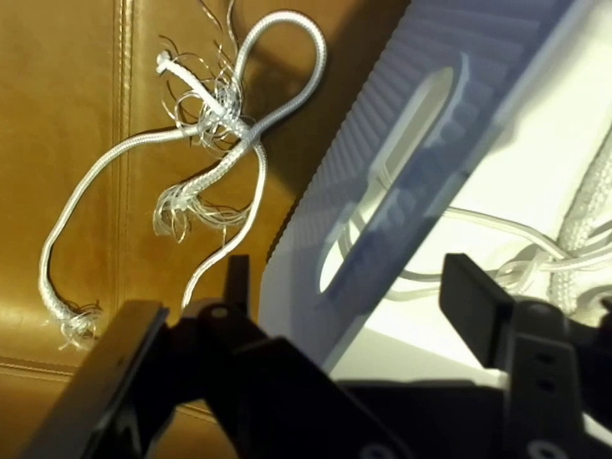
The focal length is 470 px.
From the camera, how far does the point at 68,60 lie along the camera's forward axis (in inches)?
11.47

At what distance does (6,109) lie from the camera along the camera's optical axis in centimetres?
30.4

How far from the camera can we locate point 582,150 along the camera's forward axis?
299mm

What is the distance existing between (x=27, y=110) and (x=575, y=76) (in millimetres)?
343

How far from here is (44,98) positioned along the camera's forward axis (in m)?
0.30

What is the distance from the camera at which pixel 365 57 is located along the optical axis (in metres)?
0.29

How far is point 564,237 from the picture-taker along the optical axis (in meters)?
0.32

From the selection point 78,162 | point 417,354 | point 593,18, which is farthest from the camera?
point 417,354

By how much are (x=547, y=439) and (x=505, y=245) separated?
0.28 metres

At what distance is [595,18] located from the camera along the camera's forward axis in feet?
0.88

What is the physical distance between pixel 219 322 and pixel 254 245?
237 millimetres

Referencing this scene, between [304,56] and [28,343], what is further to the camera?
[28,343]

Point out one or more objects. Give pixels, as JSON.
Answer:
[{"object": "rope", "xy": [243, 131]}]

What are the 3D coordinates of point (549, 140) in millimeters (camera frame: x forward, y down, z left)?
(298, -54, -147)

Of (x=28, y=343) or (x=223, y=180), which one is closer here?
(x=223, y=180)

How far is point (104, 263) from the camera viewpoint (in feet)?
1.18

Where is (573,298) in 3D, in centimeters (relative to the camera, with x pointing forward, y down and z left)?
(34.1, 4.8, -18.5)

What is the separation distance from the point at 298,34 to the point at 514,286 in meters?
0.22
